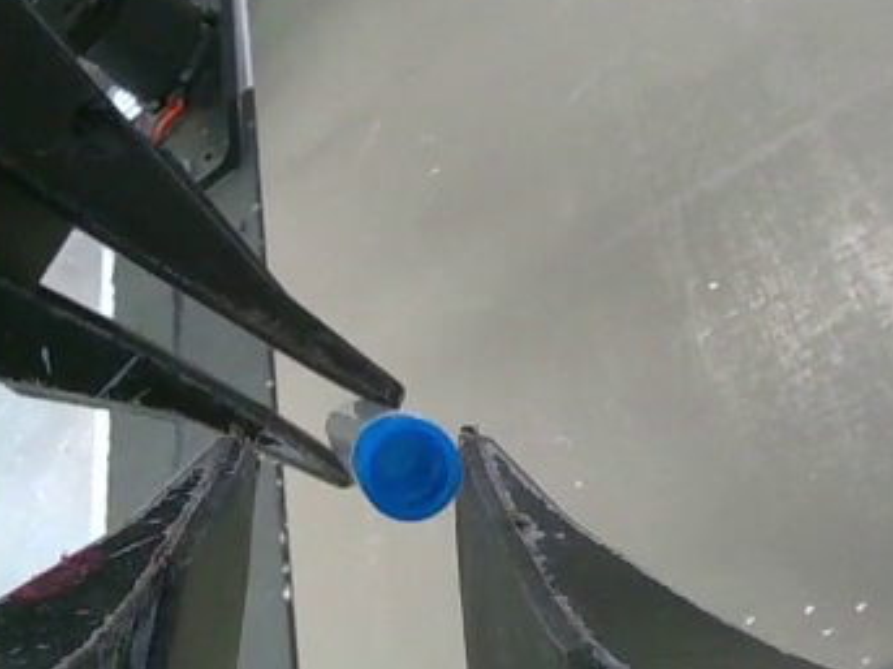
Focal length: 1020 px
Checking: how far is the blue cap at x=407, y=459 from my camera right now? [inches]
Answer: 5.0 inches
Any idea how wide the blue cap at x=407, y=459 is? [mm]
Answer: 13 millimeters
